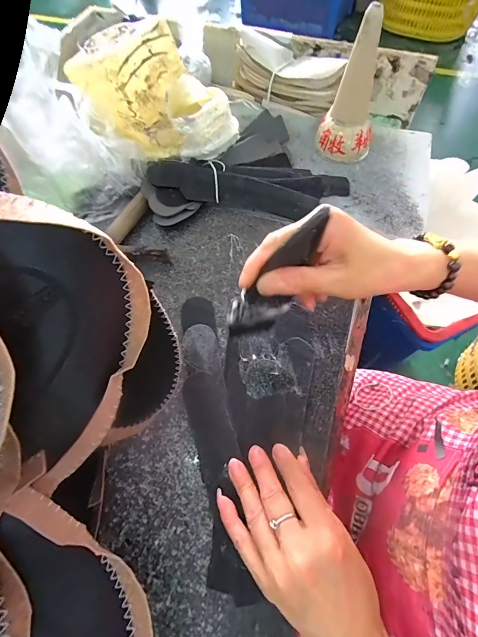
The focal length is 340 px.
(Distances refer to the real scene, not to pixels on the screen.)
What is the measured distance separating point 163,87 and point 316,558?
487 millimetres

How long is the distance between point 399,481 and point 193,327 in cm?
25.4

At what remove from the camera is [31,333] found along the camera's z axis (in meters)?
0.179

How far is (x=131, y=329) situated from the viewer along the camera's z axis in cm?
21.0

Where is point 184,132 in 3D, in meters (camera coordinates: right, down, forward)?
(-0.062, -0.214, 0.385)

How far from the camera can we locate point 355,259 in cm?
23.9

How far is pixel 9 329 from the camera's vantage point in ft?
0.566

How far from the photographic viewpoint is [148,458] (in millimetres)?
298

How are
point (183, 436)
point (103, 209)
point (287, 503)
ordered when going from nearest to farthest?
1. point (287, 503)
2. point (183, 436)
3. point (103, 209)

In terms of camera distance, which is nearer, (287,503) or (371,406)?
(287,503)

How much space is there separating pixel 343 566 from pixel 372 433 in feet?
0.680

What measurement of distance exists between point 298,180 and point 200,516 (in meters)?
0.375

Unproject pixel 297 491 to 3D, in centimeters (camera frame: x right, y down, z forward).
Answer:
(4.2, 12.6, 24.4)

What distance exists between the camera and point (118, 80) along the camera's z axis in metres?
0.371

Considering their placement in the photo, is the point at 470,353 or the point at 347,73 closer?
the point at 347,73

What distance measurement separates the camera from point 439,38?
1.820m

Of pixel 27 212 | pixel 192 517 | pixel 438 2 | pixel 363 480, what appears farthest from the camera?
pixel 438 2

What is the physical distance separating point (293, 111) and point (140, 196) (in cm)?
26.5

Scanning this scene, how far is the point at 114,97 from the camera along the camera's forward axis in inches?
15.41

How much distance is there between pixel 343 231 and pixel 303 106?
0.349 meters

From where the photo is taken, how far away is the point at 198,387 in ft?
1.021

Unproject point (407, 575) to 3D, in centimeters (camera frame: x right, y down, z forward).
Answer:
(14.1, 21.5, 28.1)

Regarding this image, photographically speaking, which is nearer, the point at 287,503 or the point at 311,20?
the point at 287,503
